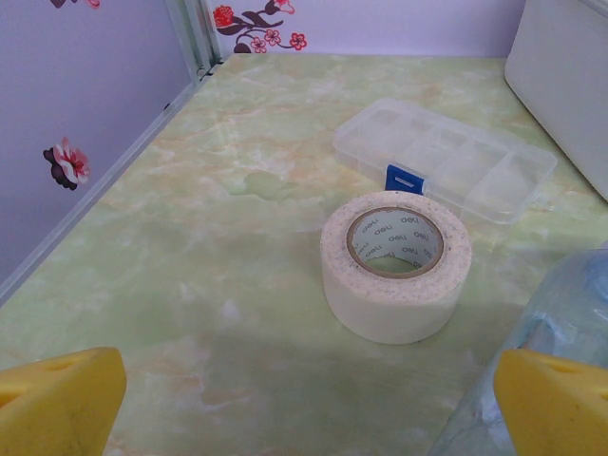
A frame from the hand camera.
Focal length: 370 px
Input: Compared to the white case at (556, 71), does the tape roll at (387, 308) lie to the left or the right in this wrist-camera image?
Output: Left
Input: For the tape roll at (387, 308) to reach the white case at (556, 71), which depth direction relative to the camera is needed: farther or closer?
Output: Farther
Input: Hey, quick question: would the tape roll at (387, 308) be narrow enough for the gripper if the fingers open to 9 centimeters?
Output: Yes
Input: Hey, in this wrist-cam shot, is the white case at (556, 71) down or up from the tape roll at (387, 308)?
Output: Up
